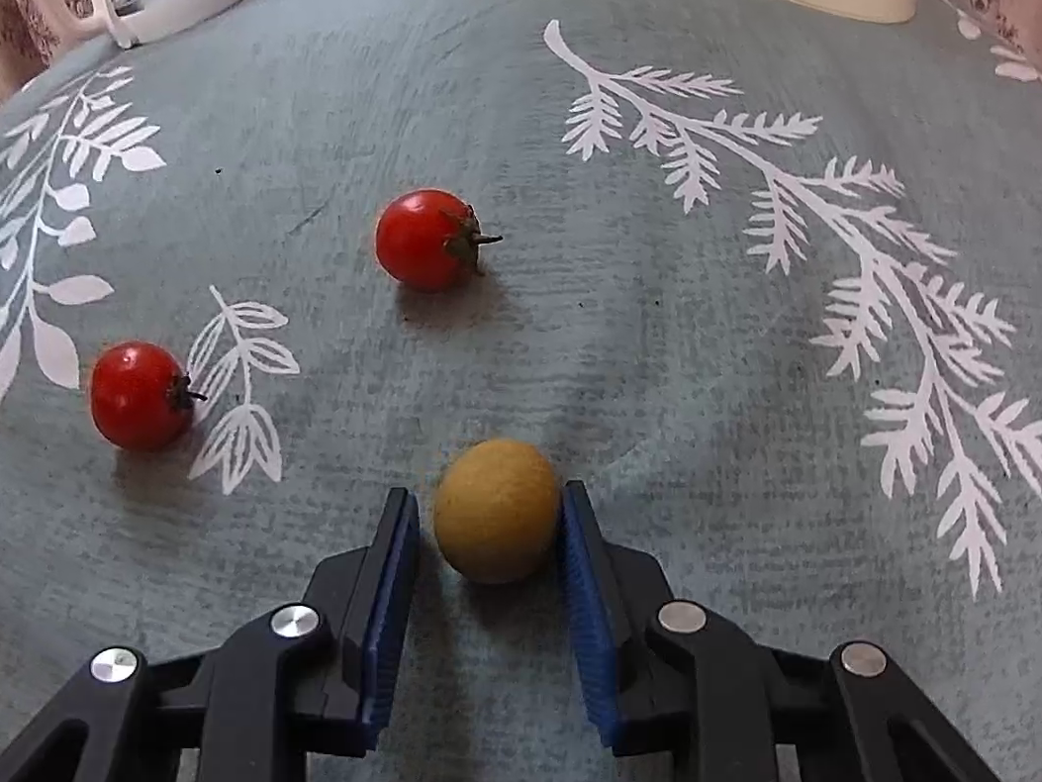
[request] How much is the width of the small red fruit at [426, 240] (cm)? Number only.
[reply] 2.9
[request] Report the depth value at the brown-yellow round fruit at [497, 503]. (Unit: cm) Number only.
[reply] 11.0
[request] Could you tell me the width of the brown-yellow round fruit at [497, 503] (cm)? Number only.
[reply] 2.4
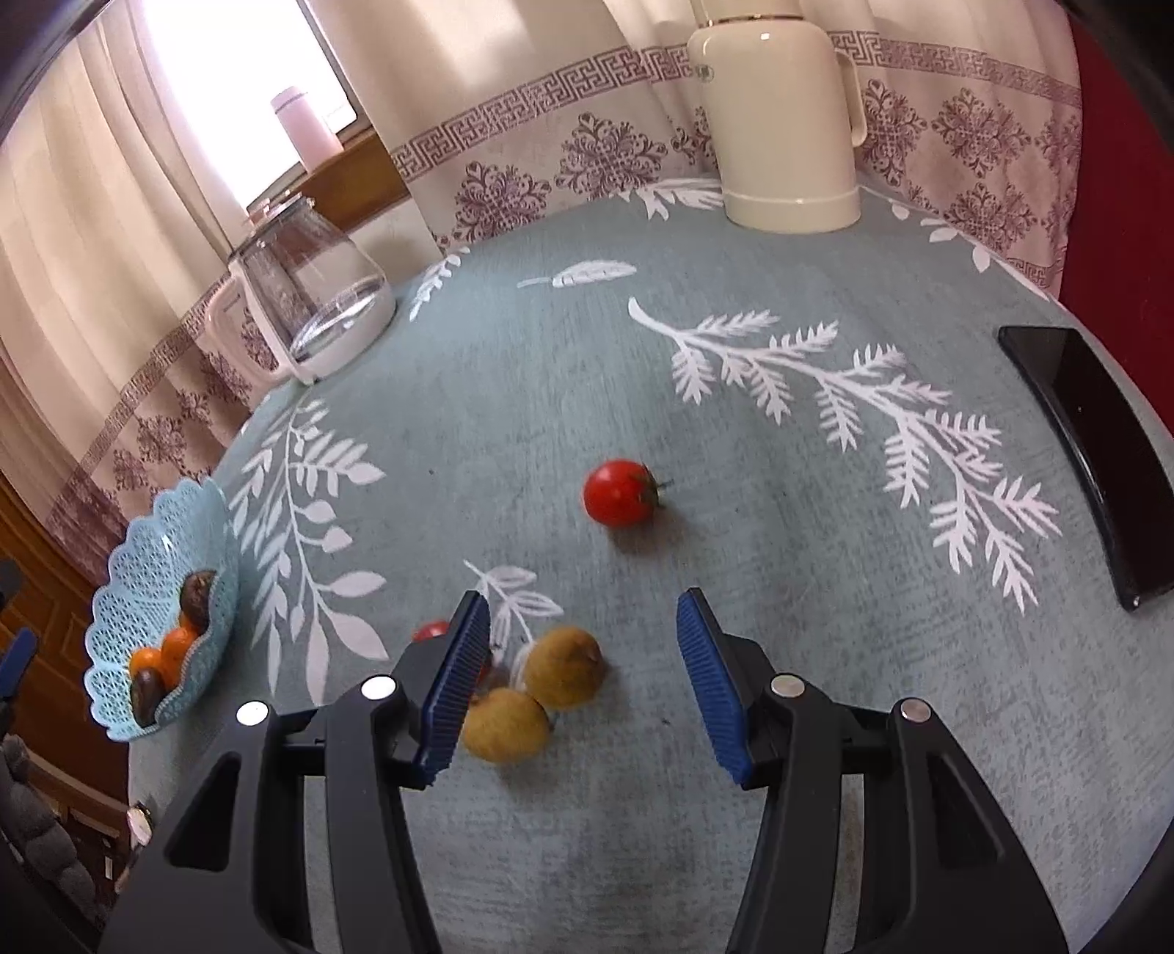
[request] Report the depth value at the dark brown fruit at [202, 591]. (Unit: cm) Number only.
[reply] 19.8
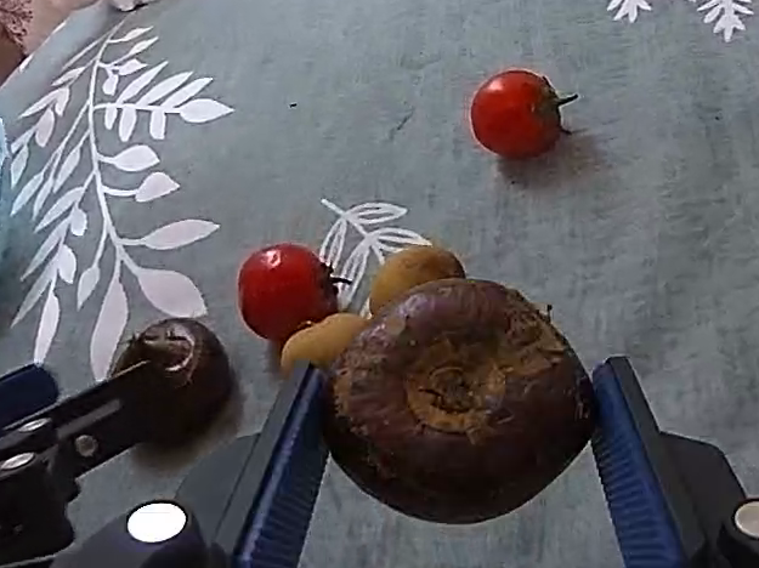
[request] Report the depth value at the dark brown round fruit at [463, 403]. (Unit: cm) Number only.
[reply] 10.6
